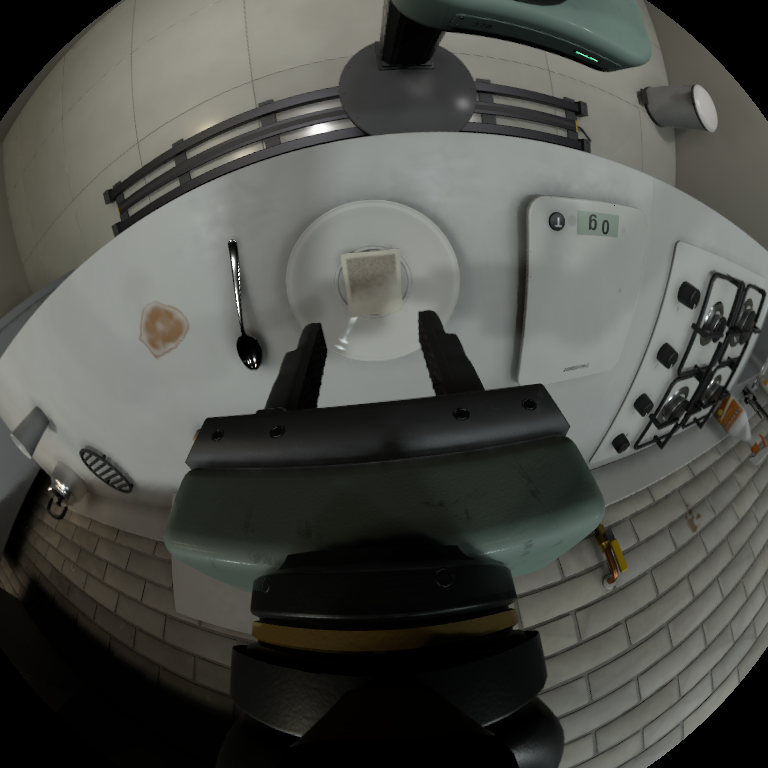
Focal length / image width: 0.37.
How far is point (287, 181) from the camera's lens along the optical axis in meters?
0.178

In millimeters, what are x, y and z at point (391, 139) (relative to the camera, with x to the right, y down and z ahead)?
(6, -193, 162)

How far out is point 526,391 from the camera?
0.250 ft

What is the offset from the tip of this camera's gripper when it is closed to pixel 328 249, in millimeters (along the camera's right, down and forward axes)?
(-38, -80, 49)

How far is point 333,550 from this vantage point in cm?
4.3

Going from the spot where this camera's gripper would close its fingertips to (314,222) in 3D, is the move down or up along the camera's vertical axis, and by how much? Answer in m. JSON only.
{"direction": "up", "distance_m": 0.093}

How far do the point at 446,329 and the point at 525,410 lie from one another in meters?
0.216

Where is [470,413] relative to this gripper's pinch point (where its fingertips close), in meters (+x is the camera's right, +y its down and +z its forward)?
(0.031, 0.039, -0.089)

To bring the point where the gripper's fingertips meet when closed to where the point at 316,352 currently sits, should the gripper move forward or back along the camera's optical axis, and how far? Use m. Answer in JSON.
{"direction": "back", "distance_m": 0.024}

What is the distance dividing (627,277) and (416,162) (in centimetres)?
25.8

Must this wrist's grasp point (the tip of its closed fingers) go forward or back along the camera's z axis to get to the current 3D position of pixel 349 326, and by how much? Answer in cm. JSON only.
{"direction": "forward", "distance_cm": 9.7}

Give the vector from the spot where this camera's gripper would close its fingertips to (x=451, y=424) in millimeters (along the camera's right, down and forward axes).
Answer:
(25, 41, -91)

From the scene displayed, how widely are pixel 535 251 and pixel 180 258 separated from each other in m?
0.335

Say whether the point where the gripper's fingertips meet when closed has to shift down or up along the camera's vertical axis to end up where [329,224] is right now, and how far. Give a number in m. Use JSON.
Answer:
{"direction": "up", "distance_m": 0.093}

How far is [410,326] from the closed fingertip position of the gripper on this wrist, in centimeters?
10.5

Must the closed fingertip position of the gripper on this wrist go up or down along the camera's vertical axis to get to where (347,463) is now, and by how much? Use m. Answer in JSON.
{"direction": "down", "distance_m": 0.050}

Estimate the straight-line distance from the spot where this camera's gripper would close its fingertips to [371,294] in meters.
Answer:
0.089

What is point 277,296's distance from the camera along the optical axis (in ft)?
0.799

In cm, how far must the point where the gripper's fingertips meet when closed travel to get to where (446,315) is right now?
11.0

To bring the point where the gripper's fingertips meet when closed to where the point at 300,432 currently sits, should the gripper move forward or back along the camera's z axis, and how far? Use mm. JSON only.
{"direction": "back", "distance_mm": 88}
